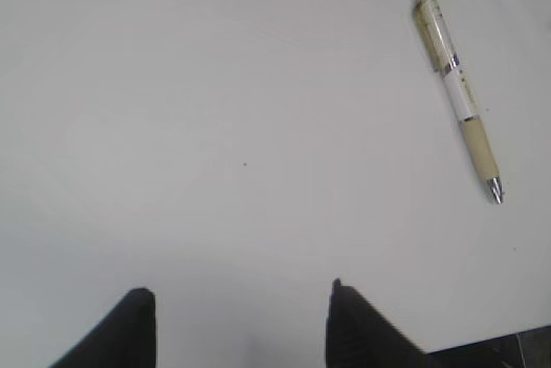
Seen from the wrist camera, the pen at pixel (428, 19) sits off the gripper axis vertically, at 55 mm up.
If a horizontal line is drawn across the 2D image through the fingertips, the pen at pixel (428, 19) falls above it.
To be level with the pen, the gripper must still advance 237 mm.
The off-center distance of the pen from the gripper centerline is 117 mm to the right.
